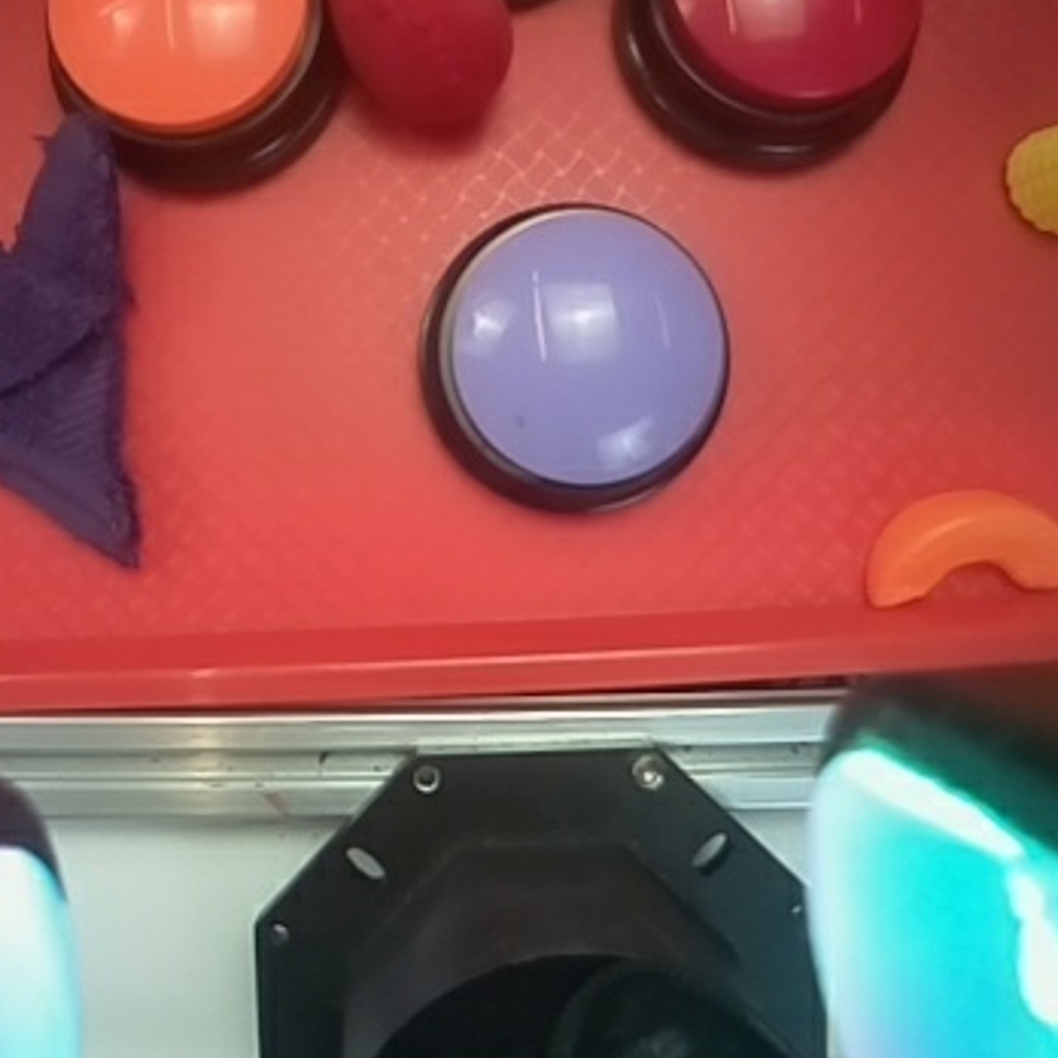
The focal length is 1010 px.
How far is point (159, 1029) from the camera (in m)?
0.28
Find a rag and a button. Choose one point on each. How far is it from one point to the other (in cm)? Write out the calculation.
Rag: pixel (50, 351), depth ≈ 27.2 cm
Button: pixel (579, 338), depth ≈ 25.9 cm
Difference across the image ≈ 14.3 cm
Depth difference = 27.2 − 25.9 = 1.3 cm
Distance = √(difference across the image² + depth difference²) = √(14.3² + 1.3²) = 14.4 cm
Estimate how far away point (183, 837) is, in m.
0.28
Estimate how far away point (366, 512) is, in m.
0.29
